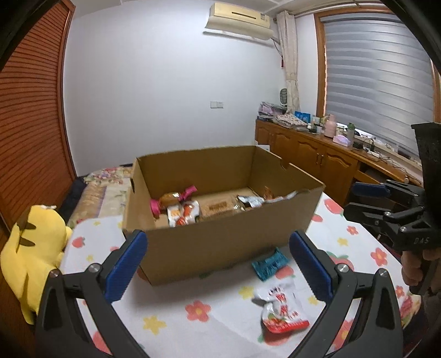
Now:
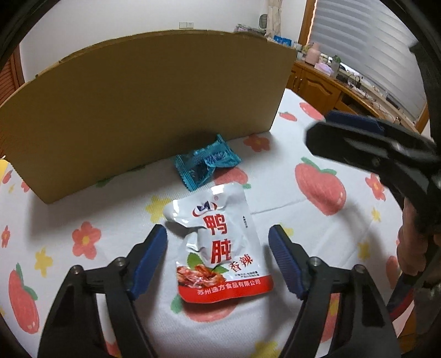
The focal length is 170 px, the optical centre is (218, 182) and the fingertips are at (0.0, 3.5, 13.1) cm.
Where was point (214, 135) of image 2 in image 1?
[274, 247]
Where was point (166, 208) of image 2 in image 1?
[254, 292]
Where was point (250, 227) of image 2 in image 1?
[296, 298]
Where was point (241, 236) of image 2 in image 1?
[292, 302]
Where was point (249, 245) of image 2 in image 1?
[296, 307]
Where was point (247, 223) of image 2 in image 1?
[295, 296]
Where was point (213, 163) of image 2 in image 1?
[276, 266]
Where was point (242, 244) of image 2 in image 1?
[293, 306]
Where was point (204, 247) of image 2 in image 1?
[276, 309]
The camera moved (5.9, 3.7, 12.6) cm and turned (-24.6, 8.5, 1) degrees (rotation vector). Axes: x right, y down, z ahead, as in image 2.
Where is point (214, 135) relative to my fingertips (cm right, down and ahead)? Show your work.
Match in image 1: (274, 247)
Lens distortion: too large to triangulate
Depth by eye: about 18.5 cm
Right of the camera = (x - centre x) * depth / focal length = (214 - 218) * 18.5 / 170 = -0.4 cm
Down from the camera = (y - centre y) * depth / focal length = (135 - 182) * 18.5 / 170 = -5.1 cm
Offset = (right, down, depth) - fingertips = (-0.4, -5.1, 18.5) - (0.0, 3.5, 13.1) = (-0.4, -8.6, 5.4) cm
Between the fingers? no
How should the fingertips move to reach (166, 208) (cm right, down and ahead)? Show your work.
Match in image 1: (254, 292)
Lens distortion: too large to triangulate
Depth by eye: about 12.5 cm
Right of the camera: about -4.0 cm
Down from the camera: about 2.0 cm
Offset = (right, down, depth) - fingertips = (-4.0, 2.0, 12.5) - (0.0, 3.5, 13.1) = (-4.0, -1.5, -0.6) cm
Between the fingers? maybe
